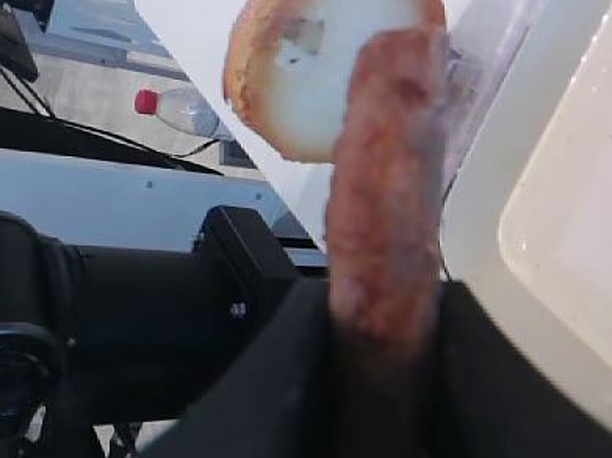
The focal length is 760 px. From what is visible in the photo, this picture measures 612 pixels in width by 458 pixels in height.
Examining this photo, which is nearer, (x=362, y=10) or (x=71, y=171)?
(x=362, y=10)

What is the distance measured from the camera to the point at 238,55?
0.942ft

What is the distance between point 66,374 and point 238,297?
0.10 meters

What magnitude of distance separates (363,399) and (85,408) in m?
0.36

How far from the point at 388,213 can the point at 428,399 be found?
0.086 ft

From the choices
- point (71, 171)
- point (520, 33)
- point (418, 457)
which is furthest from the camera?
point (71, 171)

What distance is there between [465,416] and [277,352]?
0.03m

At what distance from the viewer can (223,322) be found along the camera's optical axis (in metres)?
0.45

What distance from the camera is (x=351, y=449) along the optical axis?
11.0cm

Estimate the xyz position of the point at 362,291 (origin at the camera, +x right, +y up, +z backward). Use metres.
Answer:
(0.007, -0.008, -0.102)

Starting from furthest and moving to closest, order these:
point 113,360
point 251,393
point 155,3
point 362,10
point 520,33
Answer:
1. point 155,3
2. point 113,360
3. point 362,10
4. point 520,33
5. point 251,393

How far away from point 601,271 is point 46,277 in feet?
0.94

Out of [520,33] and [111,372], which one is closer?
[520,33]

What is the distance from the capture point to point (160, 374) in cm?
44.1

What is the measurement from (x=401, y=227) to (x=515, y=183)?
0.21 m

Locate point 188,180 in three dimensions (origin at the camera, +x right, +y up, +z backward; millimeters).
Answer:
(-151, 64, -1007)

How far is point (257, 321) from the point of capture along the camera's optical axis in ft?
1.45

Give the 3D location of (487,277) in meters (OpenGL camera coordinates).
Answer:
(0.072, -0.019, -0.299)

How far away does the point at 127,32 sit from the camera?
1244 millimetres

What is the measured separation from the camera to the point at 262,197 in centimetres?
104.3

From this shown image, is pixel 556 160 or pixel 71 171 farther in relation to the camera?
pixel 71 171

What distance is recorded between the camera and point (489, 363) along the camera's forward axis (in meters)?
0.09

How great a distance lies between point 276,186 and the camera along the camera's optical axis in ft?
1.51
